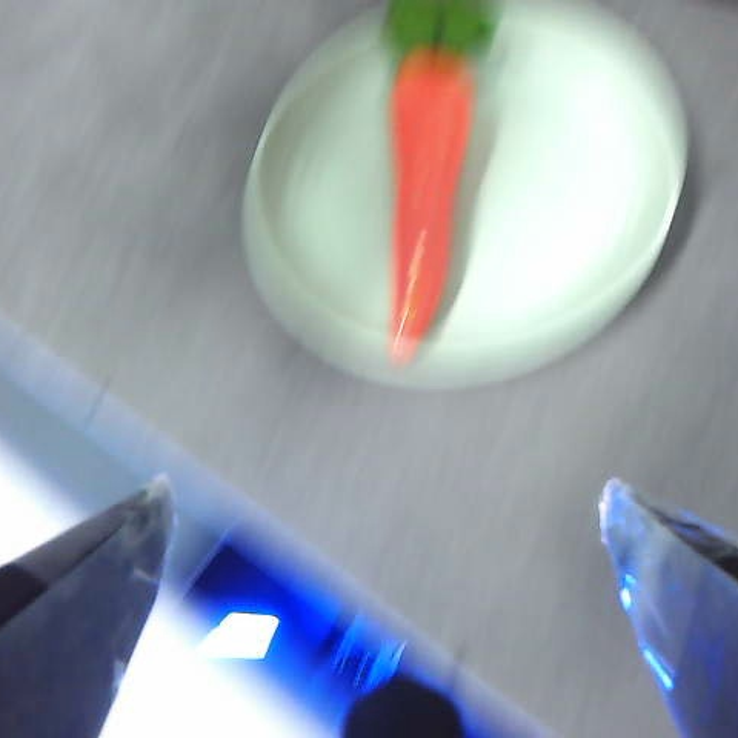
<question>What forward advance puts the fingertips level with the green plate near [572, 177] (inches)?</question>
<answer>8.9in.</answer>
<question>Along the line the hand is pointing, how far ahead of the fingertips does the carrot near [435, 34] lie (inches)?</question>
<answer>9.6in.</answer>
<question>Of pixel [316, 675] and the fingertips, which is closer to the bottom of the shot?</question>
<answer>Pixel [316, 675].</answer>
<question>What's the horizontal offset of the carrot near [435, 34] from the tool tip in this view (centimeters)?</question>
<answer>Right 2.1cm.</answer>
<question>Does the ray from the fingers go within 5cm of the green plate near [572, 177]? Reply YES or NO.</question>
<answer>NO.</answer>
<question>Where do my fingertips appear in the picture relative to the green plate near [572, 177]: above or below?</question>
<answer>Below.</answer>
